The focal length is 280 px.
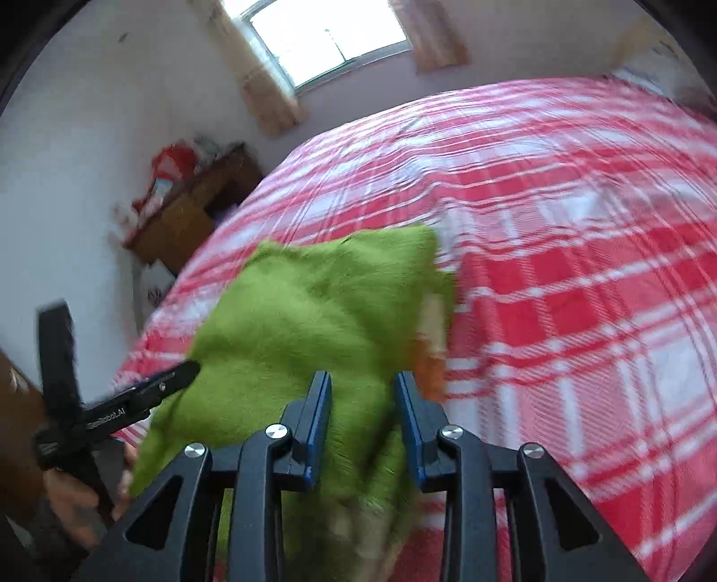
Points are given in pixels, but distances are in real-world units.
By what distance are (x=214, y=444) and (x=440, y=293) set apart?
0.154m

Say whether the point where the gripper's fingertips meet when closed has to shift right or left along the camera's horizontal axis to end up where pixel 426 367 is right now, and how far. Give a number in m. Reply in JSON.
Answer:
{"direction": "right", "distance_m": 0.031}

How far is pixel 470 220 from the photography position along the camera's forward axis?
0.211 m

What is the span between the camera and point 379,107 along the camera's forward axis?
5.219 feet

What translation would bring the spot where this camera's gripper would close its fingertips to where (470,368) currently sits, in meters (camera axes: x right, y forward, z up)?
(0.059, 0.010, 0.004)

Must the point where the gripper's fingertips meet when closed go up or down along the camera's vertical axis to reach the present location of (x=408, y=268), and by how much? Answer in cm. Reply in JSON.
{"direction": "up", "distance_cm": 5.9}

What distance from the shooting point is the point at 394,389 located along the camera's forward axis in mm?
113

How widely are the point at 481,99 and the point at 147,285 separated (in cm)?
212.2

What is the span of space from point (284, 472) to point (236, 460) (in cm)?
1.7

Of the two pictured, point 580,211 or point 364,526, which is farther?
point 580,211

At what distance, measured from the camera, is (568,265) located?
14.7 centimetres

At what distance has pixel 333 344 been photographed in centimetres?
13.2

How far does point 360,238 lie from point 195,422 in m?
0.167

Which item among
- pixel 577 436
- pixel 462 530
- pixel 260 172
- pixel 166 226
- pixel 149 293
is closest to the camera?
pixel 462 530

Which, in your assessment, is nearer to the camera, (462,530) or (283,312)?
(462,530)

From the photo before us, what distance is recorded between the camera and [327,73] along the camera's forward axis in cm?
144.3

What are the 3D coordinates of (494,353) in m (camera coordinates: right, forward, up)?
(0.069, 0.130, -0.023)

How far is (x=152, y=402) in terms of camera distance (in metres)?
0.137

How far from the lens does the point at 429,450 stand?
71 millimetres

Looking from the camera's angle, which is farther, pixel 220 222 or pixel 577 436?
pixel 220 222

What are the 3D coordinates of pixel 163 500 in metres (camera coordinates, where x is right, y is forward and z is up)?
(-0.051, 0.044, -0.050)

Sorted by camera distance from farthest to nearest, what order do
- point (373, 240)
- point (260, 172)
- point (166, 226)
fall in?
point (260, 172)
point (166, 226)
point (373, 240)

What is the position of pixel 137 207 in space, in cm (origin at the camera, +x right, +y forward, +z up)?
(-162.5, 142.2, 74.1)

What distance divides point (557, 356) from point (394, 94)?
6.772ft

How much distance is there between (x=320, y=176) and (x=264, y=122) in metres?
1.740

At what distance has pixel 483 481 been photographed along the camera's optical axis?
5.4 centimetres

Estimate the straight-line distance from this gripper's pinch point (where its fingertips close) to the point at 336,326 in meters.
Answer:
0.032
